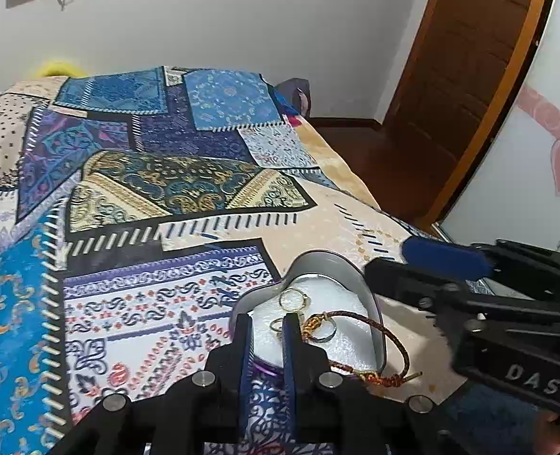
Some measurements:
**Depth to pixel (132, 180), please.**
About 245 mm from the camera.

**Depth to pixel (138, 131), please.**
About 485 mm from the camera.

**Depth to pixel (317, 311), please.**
About 190 mm from the camera.

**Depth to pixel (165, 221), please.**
About 231 mm from the camera.

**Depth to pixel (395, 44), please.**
About 1634 mm from the camera.

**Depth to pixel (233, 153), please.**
About 521 mm from the camera.

